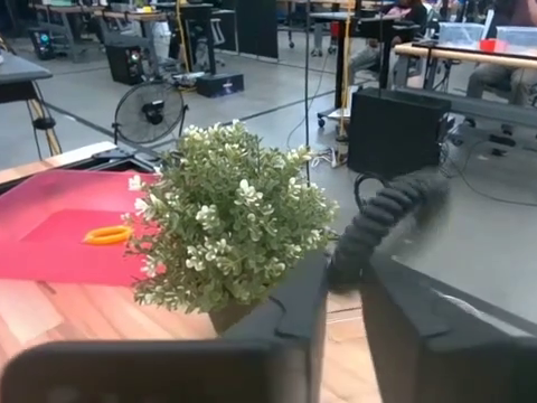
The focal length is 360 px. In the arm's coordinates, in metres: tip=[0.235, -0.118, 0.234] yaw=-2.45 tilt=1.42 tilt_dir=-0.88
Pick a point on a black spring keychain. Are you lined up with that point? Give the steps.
Black spring keychain: at (386, 218)
Spot straight below the gripper: (345, 265)
Offset right in the image ≈ 0.010 m
Offset up in the image ≈ -0.004 m
Image right, in the arm's axes = (cos(yaw), sin(yaw)) = (cos(-2.45), sin(-2.45)) = (-0.770, -0.638)
Image up, in the arm's axes = (-sin(yaw), cos(yaw)) = (0.638, -0.770)
Move = offset right × image right + offset up × image up = 0.010 × (-0.770, -0.638) + (-0.004) × (0.638, -0.770) = (-0.010, -0.003) m
New position = tip + move = (0.235, -0.118) + (-0.010, -0.003) = (0.225, -0.121) m
Distance to move = √((-0.010)² + (-0.003)²) = 0.010 m
Lined up (within 0.02 m)? 0.010 < 0.02, so yes
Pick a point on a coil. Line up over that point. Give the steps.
Coil: at (346, 263)
Spot straight below the gripper: (345, 265)
Offset right in the image ≈ -0.001 m
Offset up in the image ≈ -0.009 m
Image right, in the arm's axes = (cos(yaw), sin(yaw)) = (cos(-2.45), sin(-2.45)) = (-0.770, -0.638)
Image up, in the arm's axes = (-sin(yaw), cos(yaw)) = (0.638, -0.770)
Move = offset right × image right + offset up × image up = -0.001 × (-0.770, -0.638) + (-0.009) × (0.638, -0.770) = (-0.005, 0.008) m
New position = tip + move = (0.235, -0.118) + (-0.005, 0.008) = (0.230, -0.110) m
Distance to move = √((-0.005)² + 0.008²) = 0.009 m
Lined up before the move (within 0.02 m)? 0.009 < 0.02, so yes
